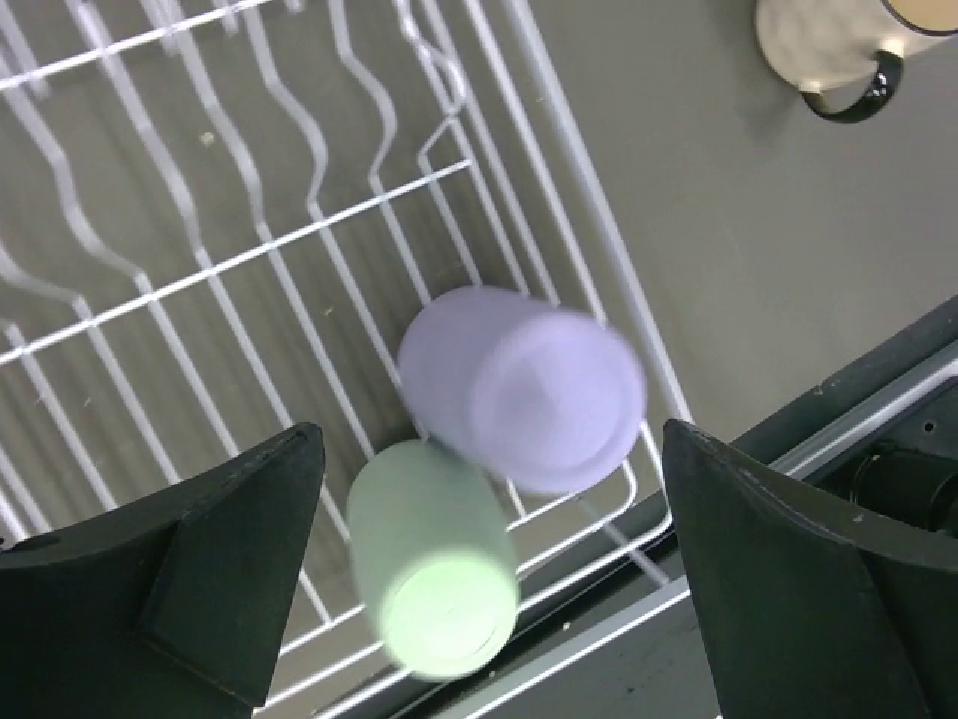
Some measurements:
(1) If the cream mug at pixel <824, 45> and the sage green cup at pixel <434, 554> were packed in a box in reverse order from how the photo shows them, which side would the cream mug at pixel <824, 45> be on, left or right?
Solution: left
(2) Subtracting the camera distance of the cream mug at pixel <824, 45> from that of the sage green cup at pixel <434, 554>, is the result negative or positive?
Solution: negative
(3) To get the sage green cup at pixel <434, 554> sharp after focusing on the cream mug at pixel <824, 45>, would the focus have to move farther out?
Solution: no
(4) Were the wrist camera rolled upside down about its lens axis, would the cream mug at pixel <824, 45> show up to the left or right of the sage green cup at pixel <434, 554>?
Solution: left
